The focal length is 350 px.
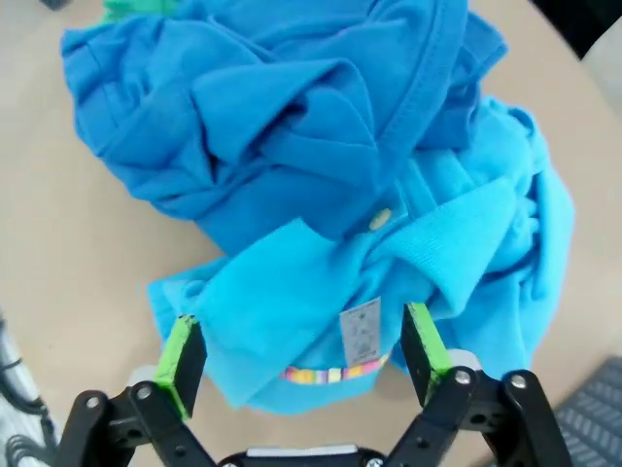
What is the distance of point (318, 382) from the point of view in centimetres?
14.6

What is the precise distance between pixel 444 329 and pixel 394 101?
4.36 inches

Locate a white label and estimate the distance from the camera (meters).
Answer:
(362,332), 0.139 meters

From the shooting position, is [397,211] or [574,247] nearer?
[397,211]

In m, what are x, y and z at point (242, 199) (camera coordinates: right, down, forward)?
(-0.033, -0.018, 0.159)

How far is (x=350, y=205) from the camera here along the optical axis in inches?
5.52

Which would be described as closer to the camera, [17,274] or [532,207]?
[532,207]

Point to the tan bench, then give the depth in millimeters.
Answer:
(58, 224), 251 millimeters

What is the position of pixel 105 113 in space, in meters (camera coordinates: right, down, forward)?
(-0.118, -0.071, 0.166)

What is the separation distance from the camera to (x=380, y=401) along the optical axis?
0.710 ft

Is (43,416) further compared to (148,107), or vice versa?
(43,416)

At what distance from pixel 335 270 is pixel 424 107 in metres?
0.07

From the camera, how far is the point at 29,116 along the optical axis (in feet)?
0.89

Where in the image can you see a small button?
(379, 219)

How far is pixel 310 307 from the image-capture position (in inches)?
5.36

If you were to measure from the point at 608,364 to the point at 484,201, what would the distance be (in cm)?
21.9

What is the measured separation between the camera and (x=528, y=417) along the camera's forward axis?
71 millimetres

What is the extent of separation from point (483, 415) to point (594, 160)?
10.04 inches

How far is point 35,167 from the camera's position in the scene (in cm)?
26.1

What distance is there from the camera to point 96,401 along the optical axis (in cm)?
8.0

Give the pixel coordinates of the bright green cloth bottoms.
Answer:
(137,9)
